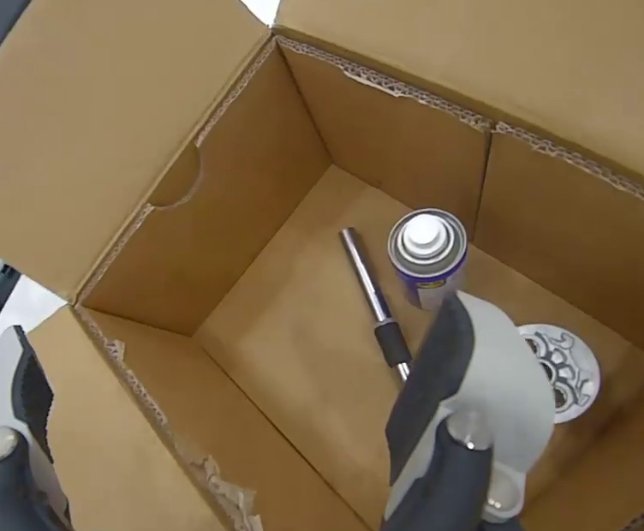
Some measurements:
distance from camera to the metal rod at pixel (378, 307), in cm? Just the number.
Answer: 34.2
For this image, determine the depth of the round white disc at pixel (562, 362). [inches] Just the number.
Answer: 10.2
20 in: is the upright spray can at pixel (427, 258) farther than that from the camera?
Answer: No.
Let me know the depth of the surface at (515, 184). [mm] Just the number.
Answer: 240
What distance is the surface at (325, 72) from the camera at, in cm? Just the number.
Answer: 26.4
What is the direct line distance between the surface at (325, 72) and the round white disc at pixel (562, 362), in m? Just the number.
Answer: 0.224
